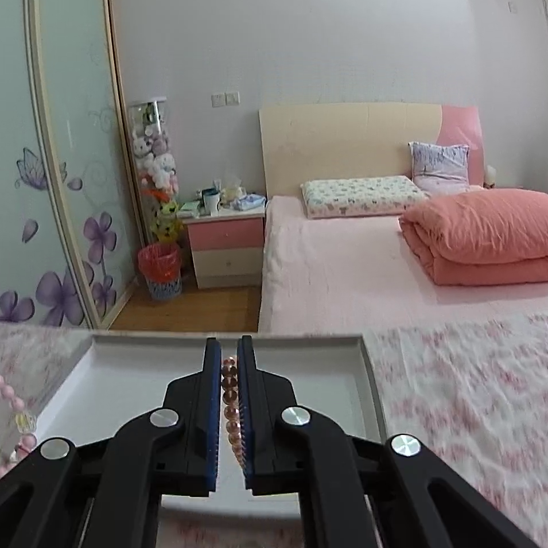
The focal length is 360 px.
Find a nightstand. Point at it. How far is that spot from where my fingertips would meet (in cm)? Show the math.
Where the fingertips would meet: pixel (232, 356), depth ≈ 12.9 cm
Nightstand: pixel (228, 242), depth ≈ 202.2 cm
Forward = object depth - fingertip depth = 202.2 - 12.9 = 189.3 cm
Right of the fingertips ≈ -0.7 cm
Down from the fingertips ≈ -12.9 cm
Straight-line distance = sqrt(forward^2 + right^2 + down^2) = sqrt(189.3^2 + (-0.7)^2 + (-12.9)^2) = 189.7 cm
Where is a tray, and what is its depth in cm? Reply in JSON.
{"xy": [122, 374], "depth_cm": 38.7}
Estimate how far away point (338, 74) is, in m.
1.89
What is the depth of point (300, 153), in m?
2.05
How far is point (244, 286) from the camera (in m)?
2.12
